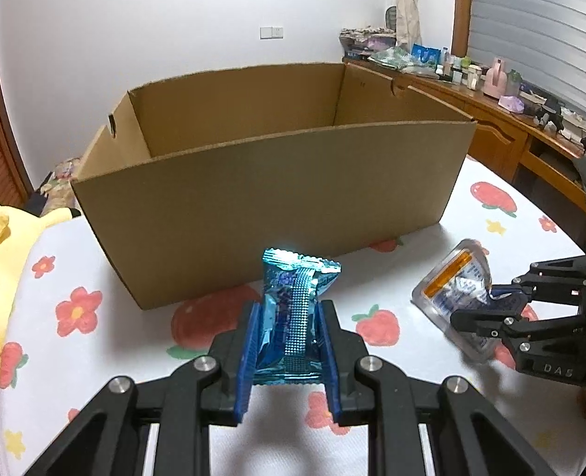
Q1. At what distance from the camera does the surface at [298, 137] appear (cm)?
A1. About 15.1cm.

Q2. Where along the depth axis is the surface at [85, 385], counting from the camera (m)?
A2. About 0.147m.

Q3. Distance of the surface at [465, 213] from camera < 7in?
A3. No.

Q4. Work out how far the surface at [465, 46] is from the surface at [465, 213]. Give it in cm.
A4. About 186.8cm.

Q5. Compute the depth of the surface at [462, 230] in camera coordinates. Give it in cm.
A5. About 27.9cm.

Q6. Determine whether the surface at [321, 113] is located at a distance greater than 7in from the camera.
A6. Yes.

